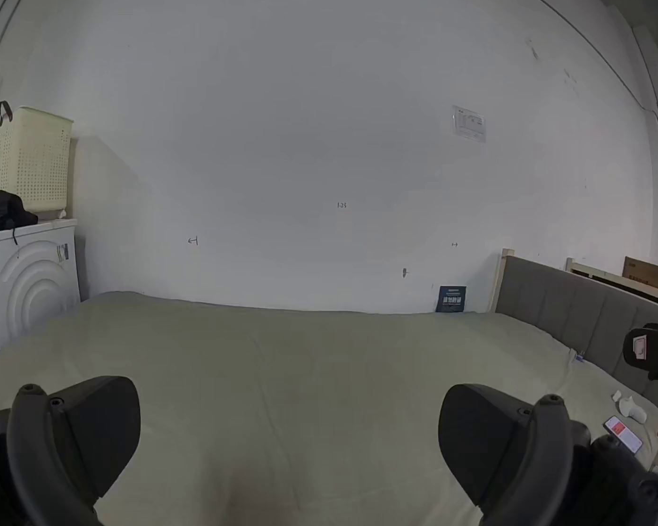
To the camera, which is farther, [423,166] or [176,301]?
[423,166]

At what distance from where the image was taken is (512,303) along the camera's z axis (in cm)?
117.1

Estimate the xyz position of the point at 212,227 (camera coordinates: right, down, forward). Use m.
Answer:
(-0.499, -0.152, 1.070)

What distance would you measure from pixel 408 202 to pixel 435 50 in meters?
0.878

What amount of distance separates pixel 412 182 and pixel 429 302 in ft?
1.976

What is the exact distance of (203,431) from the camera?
0.403 meters

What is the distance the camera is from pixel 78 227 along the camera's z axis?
0.934 meters

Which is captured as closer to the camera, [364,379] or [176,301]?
[364,379]

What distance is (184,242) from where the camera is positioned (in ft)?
3.479

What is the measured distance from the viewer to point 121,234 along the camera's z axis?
3.263 feet

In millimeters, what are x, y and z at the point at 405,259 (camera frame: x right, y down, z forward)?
(368, -16, 1253)

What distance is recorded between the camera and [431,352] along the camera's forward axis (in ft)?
2.816

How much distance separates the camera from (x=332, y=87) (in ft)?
3.376

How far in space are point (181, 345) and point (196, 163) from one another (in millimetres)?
763

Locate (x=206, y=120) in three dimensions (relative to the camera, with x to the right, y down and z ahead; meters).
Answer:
(-0.515, -0.624, 0.966)

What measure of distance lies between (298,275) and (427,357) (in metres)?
0.635

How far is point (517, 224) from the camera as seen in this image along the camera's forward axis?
134.1cm

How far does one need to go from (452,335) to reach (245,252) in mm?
939

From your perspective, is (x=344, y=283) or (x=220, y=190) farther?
(x=344, y=283)

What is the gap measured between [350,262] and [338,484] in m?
0.936

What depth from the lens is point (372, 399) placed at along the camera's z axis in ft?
1.941
